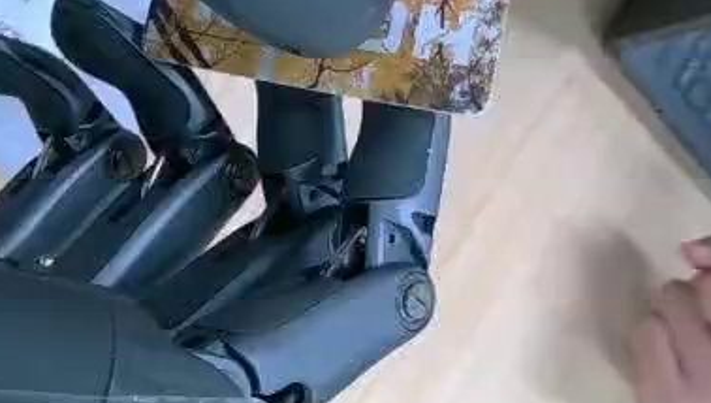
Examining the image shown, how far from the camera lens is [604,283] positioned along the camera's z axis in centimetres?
42.1

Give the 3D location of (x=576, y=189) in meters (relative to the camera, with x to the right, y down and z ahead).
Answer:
(0.107, -0.007, 0.392)

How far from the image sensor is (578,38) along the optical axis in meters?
0.37

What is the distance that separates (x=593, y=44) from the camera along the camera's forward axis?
14.72 inches

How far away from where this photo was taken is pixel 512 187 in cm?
36.7

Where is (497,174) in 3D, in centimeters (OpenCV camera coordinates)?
(6.3, -1.3, 36.1)

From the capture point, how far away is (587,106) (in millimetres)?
382

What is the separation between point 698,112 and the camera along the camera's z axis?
400 millimetres

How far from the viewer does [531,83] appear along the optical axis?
35.8 centimetres

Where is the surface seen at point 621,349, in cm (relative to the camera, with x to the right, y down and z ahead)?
(14.2, 7.8, 44.1)

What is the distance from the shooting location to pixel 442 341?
36.5cm

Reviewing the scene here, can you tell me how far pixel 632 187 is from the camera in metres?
0.41
